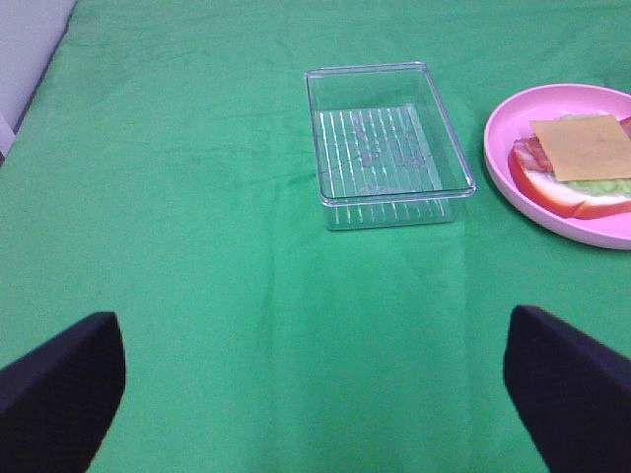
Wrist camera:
Going 0.65m along the direction the fingers point: short of the cheese at pixel (588,148) still?
A) No
B) Yes
A)
Tell me which way, left or right, the TCP should go for the cheese at pixel (588,148).
A) left
B) right
B)
